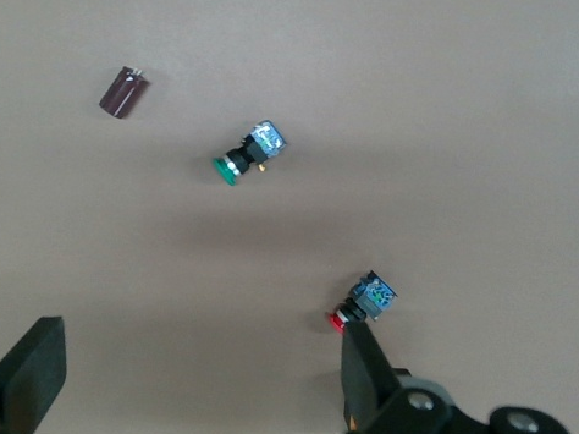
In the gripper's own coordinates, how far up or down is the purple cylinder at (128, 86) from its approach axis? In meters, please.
0.096 up
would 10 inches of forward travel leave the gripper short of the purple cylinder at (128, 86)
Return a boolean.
true
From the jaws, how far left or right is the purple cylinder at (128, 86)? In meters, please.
0.103 left
